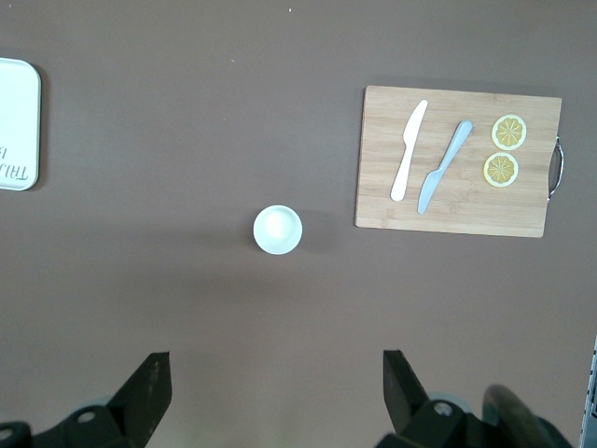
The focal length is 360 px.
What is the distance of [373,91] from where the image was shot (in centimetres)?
60.9

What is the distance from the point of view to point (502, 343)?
0.665 metres

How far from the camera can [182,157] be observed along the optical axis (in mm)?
631

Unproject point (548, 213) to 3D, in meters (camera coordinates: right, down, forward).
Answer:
(0.441, -0.022, 0.638)

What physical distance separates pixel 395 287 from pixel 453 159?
24.6cm

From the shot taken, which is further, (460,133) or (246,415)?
(246,415)

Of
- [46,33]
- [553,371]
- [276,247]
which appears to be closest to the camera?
[276,247]

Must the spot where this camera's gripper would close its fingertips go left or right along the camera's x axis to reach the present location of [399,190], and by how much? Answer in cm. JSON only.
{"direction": "right", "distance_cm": 18.1}

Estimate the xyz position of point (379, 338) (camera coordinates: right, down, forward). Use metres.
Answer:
(0.145, 0.208, 0.665)

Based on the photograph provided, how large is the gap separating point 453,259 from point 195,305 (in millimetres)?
476

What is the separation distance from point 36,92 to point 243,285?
19.13 inches

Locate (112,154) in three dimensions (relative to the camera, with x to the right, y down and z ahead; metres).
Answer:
(-0.331, -0.125, 0.631)

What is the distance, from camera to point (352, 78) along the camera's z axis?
0.616 meters

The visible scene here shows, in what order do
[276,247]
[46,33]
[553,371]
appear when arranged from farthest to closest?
[553,371], [46,33], [276,247]

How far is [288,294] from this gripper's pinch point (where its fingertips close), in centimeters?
49.7

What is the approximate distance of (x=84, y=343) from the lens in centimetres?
66.8

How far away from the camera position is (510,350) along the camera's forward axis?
66.6 cm

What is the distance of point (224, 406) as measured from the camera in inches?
26.79

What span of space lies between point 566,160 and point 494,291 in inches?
10.35

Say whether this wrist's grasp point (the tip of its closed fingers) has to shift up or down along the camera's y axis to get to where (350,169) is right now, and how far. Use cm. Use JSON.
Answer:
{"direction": "up", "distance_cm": 15.8}

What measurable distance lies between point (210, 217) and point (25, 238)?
0.340 m

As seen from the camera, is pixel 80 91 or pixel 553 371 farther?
pixel 553 371

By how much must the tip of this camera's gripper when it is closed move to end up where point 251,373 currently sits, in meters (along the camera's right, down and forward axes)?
(-0.081, 0.218, 0.509)

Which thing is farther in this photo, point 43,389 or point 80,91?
point 43,389

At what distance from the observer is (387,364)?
0.460 ft

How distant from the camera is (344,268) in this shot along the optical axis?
0.651 metres

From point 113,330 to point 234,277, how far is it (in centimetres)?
25.0
